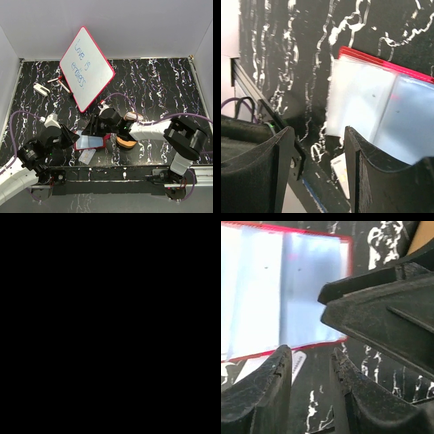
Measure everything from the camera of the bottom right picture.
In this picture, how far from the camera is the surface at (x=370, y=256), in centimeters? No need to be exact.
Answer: About 32 cm from the camera.
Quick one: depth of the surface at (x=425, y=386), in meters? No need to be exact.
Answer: 0.45 m from the camera.
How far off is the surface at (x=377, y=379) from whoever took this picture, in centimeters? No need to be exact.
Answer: 36 cm from the camera.
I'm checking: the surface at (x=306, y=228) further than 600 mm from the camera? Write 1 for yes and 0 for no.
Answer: 0
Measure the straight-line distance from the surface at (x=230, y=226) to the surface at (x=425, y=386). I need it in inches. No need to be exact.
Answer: Roughly 14 in.
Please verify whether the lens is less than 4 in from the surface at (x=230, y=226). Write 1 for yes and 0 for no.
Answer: 0
